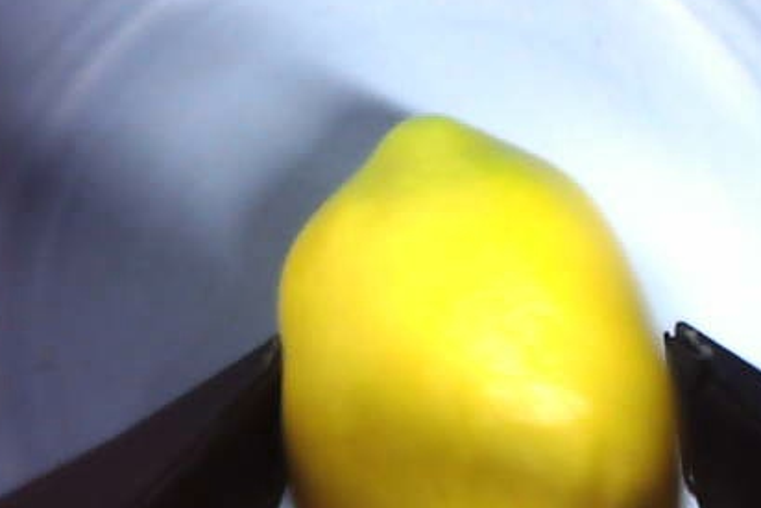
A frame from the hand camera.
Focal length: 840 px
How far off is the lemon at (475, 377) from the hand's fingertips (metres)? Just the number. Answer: 0.035
